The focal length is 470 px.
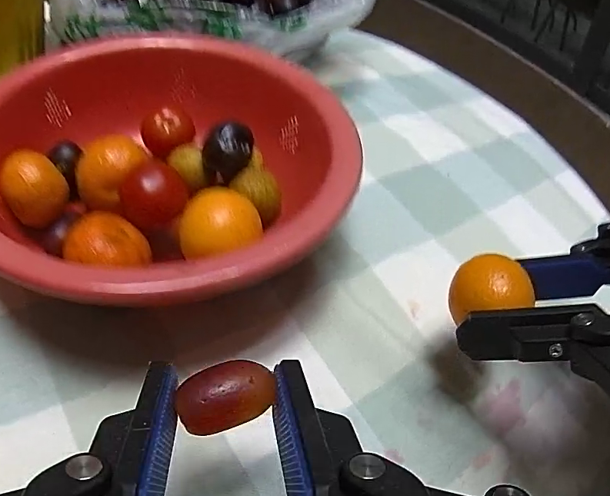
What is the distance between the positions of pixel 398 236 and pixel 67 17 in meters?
0.263

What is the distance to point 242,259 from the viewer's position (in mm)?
156

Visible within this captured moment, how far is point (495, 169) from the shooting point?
0.342 meters

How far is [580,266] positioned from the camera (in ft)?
0.578

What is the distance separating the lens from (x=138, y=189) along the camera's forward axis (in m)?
0.196

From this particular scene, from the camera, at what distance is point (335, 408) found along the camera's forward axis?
189 millimetres

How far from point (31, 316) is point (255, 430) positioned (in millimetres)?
111

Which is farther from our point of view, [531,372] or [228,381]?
[531,372]

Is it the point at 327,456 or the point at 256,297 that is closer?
the point at 327,456

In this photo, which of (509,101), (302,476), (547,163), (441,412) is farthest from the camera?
(509,101)

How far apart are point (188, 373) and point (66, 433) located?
0.184ft

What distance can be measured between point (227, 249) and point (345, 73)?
0.856 ft

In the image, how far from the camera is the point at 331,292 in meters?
0.230

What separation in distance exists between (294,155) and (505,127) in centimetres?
24.5

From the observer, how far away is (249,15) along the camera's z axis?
0.960 ft

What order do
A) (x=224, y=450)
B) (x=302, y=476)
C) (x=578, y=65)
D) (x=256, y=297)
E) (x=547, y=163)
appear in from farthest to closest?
(x=578, y=65)
(x=547, y=163)
(x=256, y=297)
(x=224, y=450)
(x=302, y=476)

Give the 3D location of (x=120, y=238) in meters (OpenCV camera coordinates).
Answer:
(-0.076, -0.004, 0.186)

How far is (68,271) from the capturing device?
0.463 feet

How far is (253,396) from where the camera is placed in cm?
11.4

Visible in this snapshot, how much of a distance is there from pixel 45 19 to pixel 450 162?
1.123 ft

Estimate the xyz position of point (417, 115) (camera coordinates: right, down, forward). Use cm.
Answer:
(9.4, -10.7, 37.1)

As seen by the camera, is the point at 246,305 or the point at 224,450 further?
the point at 246,305

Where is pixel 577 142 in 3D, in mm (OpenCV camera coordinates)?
(1028, -385, 1528)
